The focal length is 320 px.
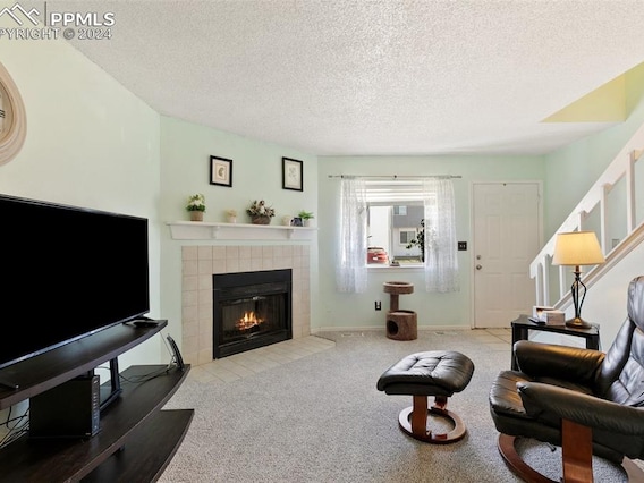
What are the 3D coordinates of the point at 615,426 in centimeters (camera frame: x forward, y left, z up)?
(123, -117, -74)

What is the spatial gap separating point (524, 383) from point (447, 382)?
46 cm

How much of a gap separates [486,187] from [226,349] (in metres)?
3.86

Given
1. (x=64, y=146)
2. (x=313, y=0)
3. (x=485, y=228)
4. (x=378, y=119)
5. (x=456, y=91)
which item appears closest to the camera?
(x=313, y=0)

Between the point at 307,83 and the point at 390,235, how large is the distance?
2.74 m

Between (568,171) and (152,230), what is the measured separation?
4.72 metres

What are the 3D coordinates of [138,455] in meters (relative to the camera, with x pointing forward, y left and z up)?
(1.59, 0.88, -1.03)

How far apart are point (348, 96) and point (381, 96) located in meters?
0.27

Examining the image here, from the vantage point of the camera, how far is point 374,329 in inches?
169

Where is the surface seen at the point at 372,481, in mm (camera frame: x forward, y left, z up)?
(1584, -255, -1193)

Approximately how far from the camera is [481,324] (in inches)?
168

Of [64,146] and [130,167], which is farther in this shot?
[130,167]

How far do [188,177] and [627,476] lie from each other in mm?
3733

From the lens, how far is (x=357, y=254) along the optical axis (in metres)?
4.21

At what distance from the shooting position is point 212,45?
1.97m

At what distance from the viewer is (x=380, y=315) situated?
14.2ft

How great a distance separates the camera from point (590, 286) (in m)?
2.56

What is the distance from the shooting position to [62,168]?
6.22 ft

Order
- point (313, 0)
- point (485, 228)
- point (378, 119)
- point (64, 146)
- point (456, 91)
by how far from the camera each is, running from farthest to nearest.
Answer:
point (485, 228) → point (378, 119) → point (456, 91) → point (64, 146) → point (313, 0)

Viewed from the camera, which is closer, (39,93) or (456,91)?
(39,93)

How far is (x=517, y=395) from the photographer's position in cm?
165

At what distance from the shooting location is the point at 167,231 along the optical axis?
307cm

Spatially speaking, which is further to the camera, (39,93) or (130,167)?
(130,167)
